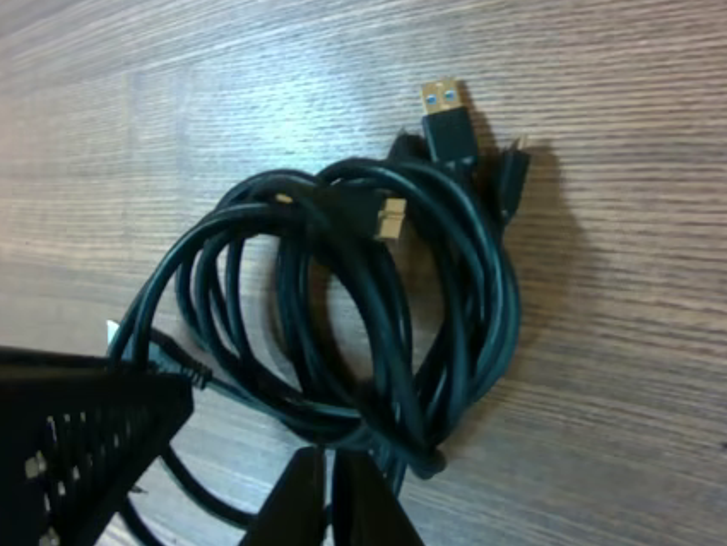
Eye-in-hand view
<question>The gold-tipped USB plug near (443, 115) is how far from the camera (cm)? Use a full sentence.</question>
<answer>Measured from the camera, the gold-tipped USB plug near (443, 115) is 17.7 cm away.</answer>
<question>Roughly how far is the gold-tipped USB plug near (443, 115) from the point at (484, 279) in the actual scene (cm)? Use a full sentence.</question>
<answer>From the gold-tipped USB plug near (443, 115) to the point at (484, 279) it is 5.7 cm.</answer>
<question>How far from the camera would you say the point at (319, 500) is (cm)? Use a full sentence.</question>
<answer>Measured from the camera, the point at (319, 500) is 7.6 cm away.</answer>
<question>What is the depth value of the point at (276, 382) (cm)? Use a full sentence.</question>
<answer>The point at (276, 382) is at a depth of 20.2 cm.</answer>
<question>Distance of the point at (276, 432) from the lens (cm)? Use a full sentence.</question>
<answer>From where the picture was taken, the point at (276, 432) is about 22.8 cm away.</answer>
